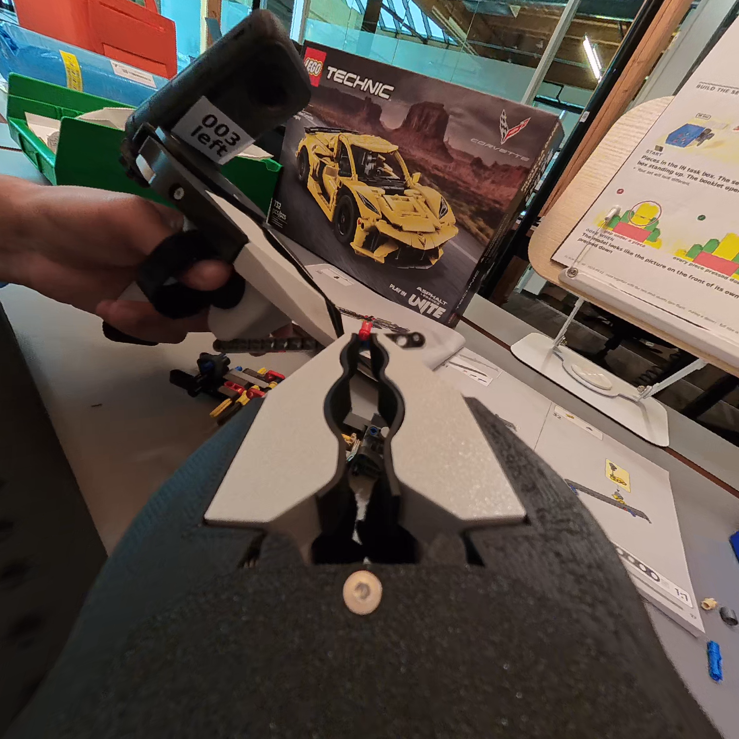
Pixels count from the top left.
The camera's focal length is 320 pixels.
Less than 20 cm from the camera: is that where the surface at (507, 388) is? No
Could you check if the surface at (32, 632) is closer to the camera than 30 cm? Yes
Less than 10 cm from the camera: is that where the surface at (87, 265) is? No
In the actual world, the surface at (237, 95) is how far from the surface at (87, 265)? In cm, please. Approximately 13.0 cm
How far off is the surface at (612, 324) from the surface at (32, 632)? In cm, please. Approximately 247.1 cm
